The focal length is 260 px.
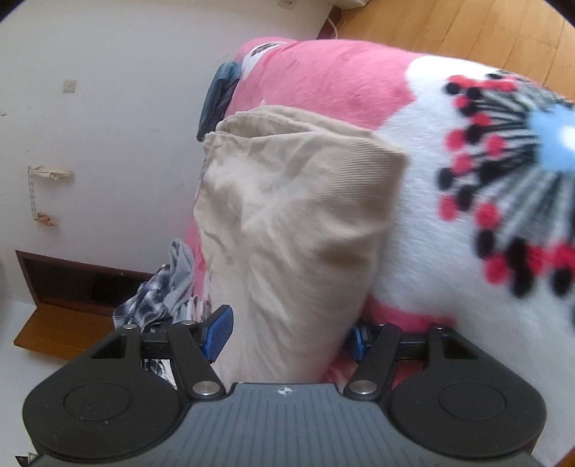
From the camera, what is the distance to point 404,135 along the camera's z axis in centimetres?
11.8

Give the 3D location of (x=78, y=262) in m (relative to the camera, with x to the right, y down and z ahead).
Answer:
(-1.732, 0.140, 1.754)

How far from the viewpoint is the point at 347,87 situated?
6.49 inches

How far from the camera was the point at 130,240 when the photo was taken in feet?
5.876

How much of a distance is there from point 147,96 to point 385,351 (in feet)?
5.382

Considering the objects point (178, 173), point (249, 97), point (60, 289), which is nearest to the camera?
point (249, 97)

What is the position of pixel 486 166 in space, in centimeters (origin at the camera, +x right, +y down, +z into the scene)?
(7.8, -3.1, 7.9)

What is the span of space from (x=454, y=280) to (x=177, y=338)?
102 mm

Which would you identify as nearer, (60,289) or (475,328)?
(475,328)

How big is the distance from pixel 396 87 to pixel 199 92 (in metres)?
1.501

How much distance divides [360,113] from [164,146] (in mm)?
1590

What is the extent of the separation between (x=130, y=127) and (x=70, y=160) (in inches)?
19.36

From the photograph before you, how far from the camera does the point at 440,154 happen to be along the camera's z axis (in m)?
0.100

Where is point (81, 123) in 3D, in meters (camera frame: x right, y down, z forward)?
(-1.226, -0.735, 1.129)

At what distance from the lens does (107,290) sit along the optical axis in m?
2.089

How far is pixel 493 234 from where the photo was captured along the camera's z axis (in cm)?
7.4

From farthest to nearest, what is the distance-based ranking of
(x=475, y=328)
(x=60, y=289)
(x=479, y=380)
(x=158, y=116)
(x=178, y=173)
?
(x=60, y=289)
(x=178, y=173)
(x=158, y=116)
(x=475, y=328)
(x=479, y=380)

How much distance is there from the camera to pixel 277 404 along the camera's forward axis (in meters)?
0.050

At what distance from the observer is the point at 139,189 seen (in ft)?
5.109

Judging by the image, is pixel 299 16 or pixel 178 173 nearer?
pixel 299 16

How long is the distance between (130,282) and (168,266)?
5.782 feet

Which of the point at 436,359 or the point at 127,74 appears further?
the point at 127,74

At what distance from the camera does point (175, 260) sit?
714 millimetres
